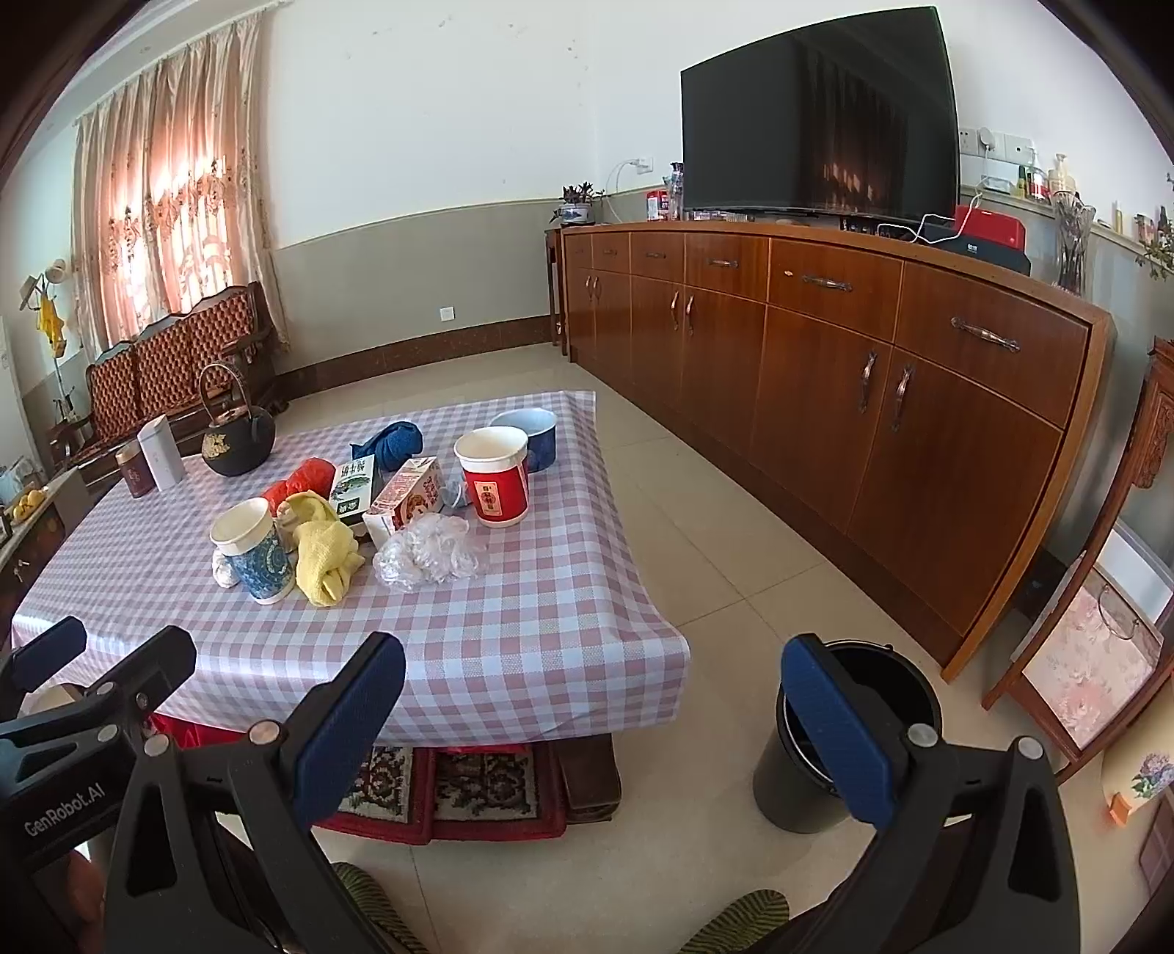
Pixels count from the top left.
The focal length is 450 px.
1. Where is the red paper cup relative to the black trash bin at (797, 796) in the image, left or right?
left
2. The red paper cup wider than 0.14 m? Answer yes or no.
no
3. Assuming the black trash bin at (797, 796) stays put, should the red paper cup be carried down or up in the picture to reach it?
down
